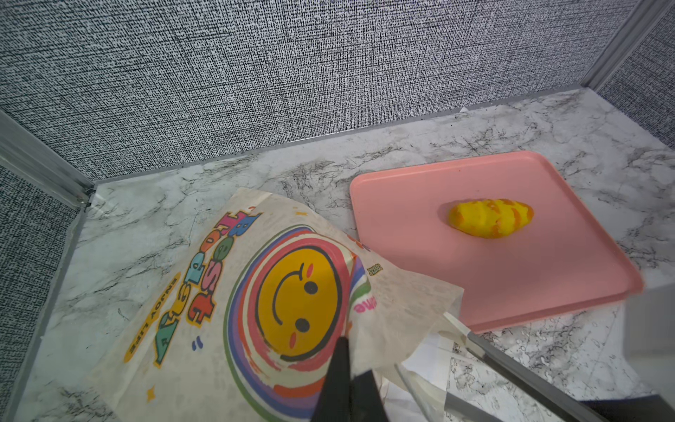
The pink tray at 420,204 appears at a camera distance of 40.3 cm.
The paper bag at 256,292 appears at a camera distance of 15.3 cm.
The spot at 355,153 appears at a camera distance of 47.3 cm.
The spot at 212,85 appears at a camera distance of 40.0 cm.
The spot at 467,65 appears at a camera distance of 49.7 cm.
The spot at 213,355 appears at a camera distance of 14.3 cm.
